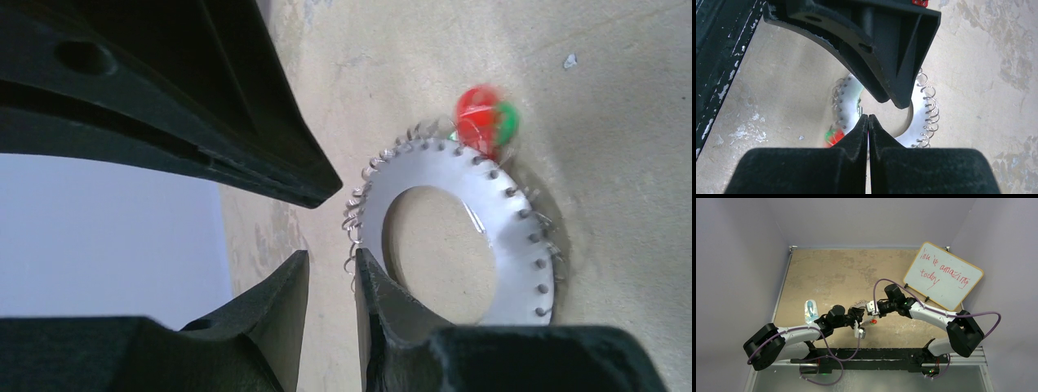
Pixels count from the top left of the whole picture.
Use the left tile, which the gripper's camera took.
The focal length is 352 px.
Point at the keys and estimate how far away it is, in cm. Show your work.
Pixel: (485, 122)
Endpoints: (467, 144), (501, 98)
Span in pixels = sqrt((501 - 467)^2 + (144 - 98)^2) = 57 px
Actual span: about 2.8 cm
Depth = focal length * actual span / span in pixels = 352 * 2.8 / 57 = 17.3 cm
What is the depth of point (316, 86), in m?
0.33
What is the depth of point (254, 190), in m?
0.11
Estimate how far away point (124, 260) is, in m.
0.58
